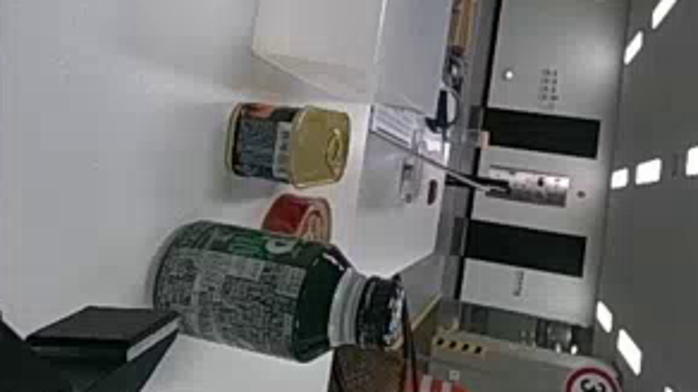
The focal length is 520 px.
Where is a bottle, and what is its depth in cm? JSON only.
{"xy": [266, 292], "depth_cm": 26.9}
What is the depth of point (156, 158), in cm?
27.4
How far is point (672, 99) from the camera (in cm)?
637.5
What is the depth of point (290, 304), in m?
0.267
